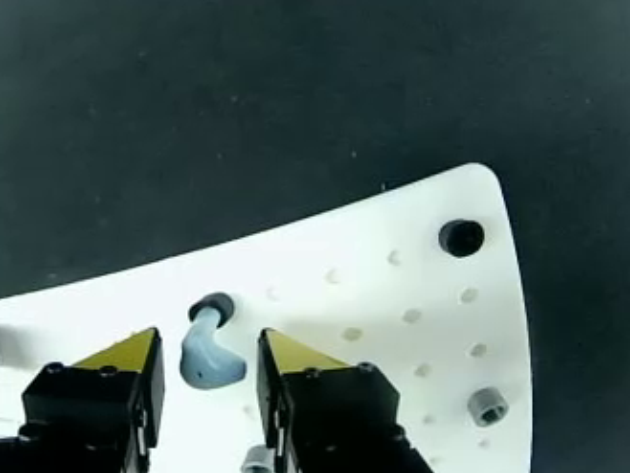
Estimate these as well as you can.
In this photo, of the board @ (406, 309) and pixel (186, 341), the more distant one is the board @ (406, 309).
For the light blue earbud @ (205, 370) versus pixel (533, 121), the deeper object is pixel (533, 121).
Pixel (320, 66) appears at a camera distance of 129 millimetres.
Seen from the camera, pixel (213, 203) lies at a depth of 135 millimetres.
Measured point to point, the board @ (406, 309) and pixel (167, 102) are 109 millimetres apart.
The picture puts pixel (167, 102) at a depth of 133 millimetres.
